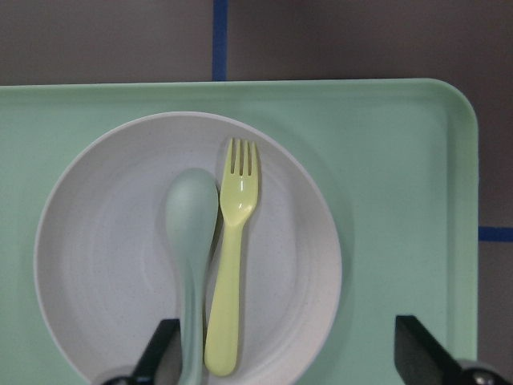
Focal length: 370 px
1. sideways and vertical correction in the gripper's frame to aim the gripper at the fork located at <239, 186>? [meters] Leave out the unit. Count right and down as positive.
[-0.026, -0.053]
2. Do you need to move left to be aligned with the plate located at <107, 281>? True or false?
True
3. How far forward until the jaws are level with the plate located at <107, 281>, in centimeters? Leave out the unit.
10.2
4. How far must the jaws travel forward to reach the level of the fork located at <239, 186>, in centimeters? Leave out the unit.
9.8
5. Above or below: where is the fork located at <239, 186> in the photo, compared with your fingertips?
Above
